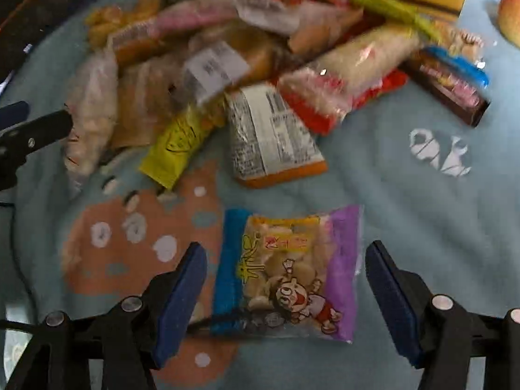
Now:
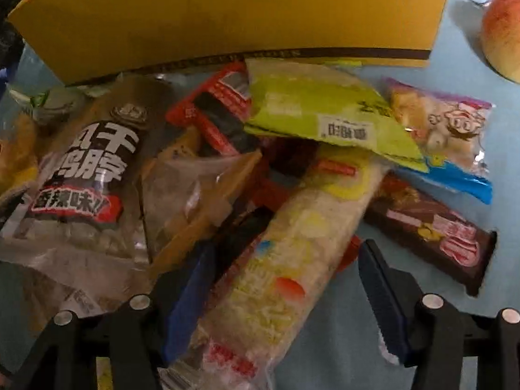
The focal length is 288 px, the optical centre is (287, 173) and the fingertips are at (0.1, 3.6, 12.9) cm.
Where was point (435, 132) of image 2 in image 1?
[455, 42]
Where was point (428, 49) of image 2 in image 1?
[458, 9]
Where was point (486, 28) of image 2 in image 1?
[500, 7]
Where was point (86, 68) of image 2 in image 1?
out of view
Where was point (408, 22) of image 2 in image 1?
out of view
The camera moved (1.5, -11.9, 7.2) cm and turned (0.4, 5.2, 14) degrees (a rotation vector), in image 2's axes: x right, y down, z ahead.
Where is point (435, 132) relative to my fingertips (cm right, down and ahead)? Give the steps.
Same point in image 1: (455, 42)
Lens distortion: too large to triangulate
Depth ≈ 13.4 cm
Right of the camera ≈ 7.7 cm
Down from the camera ≈ -2.2 cm
Offset = (right, down, depth) - fingertips = (7.7, -2.2, 13.4) - (0.1, 3.6, 12.9) = (7.6, -5.8, 0.5) cm
Would the fingertips close on that exact spot? no
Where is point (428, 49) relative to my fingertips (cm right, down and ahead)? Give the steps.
Same point in image 1: (458, 9)
Lens distortion: too large to triangulate
Depth ≈ 16.2 cm
Right of the camera ≈ 9.4 cm
Down from the camera ≈ -8.3 cm
Offset = (right, down, depth) - fingertips = (9.4, -8.3, 16.2) - (0.1, 3.6, 12.9) = (9.3, -11.9, 3.3) cm
Would the fingertips close on that exact spot? no
